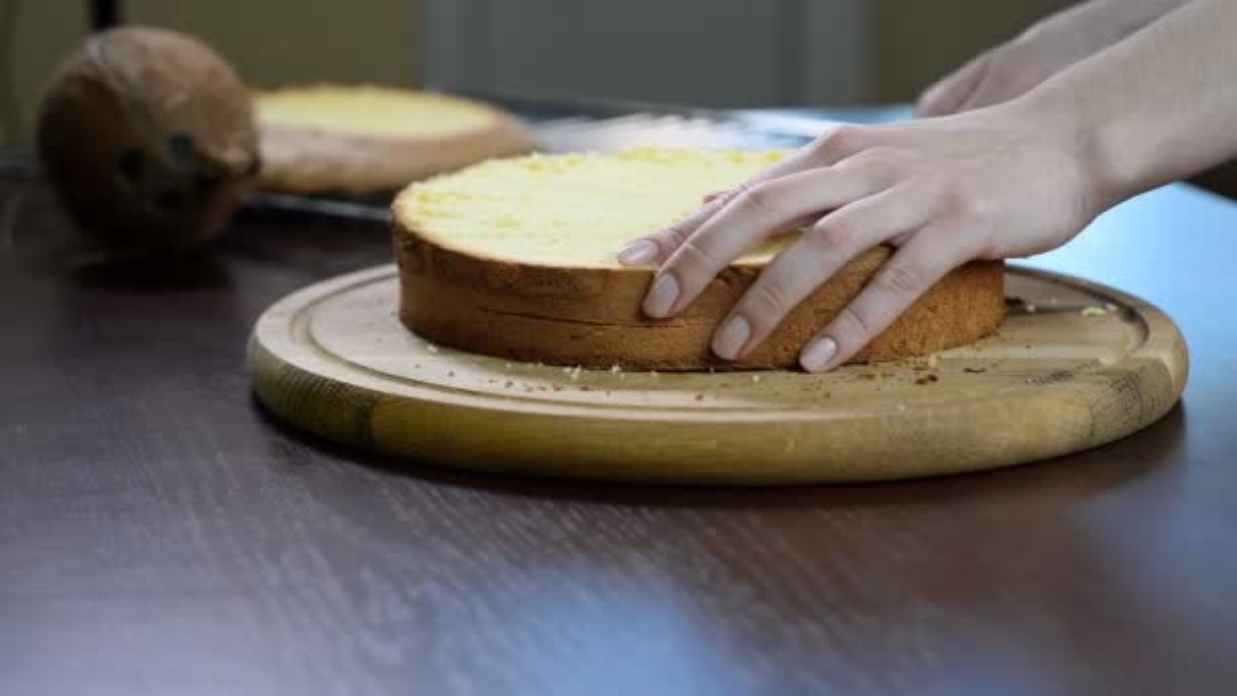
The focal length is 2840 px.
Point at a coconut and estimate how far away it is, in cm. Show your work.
Location: (149, 139)
Endpoints: (86, 43), (212, 237)
Size in pixels = √((212 - 86)² + (237 - 43)²) = 231 px
Real size ≈ 11.0 cm
Distance = focal length × real size / size in pixels = 2840 × 11.0 / 231 = 135.2 cm
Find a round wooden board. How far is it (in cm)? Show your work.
Location: (721, 414)
Endpoints: (257, 389), (1176, 397)
Size in pixels = √((1176 - 257)² + (397 - 389)²) = 919 px
Real size ≈ 31.4 cm
Distance = focal length × real size / size in pixels = 2840 × 31.4 / 919 = 97.0 cm
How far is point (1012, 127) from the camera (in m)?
1.031
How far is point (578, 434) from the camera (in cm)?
93.6
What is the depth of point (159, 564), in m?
0.872
